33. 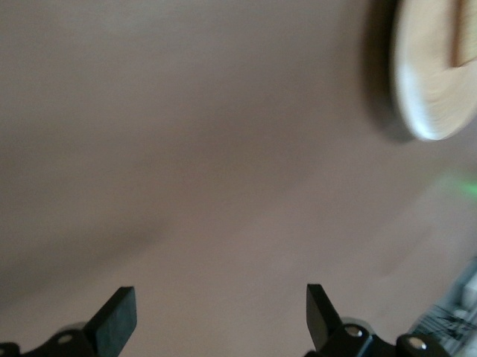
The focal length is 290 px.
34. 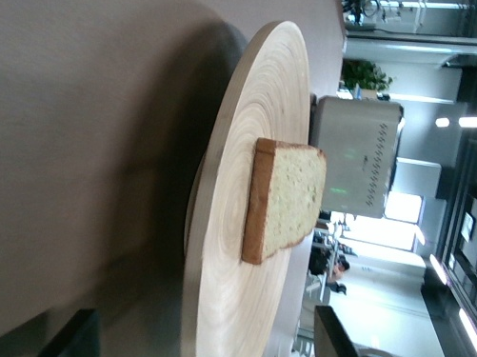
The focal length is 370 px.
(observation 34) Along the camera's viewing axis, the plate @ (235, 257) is 283 mm out.
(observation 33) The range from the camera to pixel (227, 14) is 256 mm.
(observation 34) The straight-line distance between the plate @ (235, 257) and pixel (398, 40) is 1217 mm.
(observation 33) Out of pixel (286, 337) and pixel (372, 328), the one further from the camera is pixel (372, 328).
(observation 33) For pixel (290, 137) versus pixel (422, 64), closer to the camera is pixel (290, 137).
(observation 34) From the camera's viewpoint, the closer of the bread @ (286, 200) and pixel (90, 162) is pixel (90, 162).
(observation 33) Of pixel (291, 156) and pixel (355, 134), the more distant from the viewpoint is pixel (355, 134).
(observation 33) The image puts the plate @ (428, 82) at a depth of 430 mm.
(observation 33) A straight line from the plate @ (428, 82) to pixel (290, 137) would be 261 mm long.
